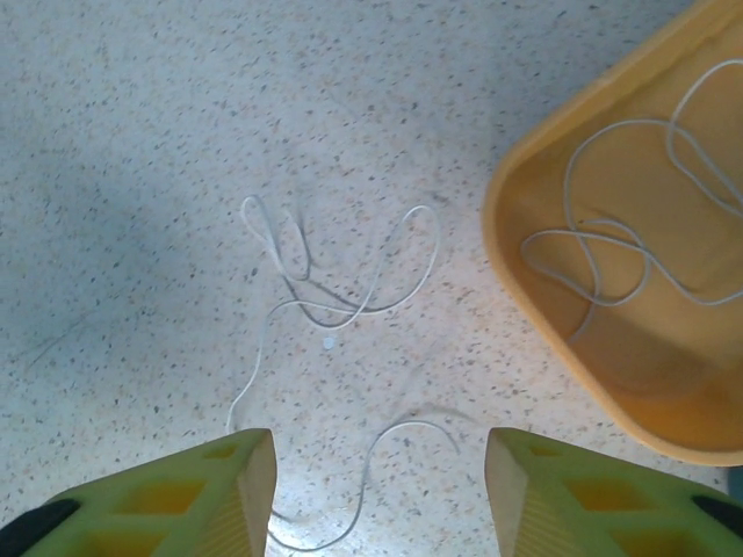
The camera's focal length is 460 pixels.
Aligning the TCP with the orange bin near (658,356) requires a shift to the right.
Along the gripper's pointing direction, the orange bin lies ahead of the fingertips by 13 cm.
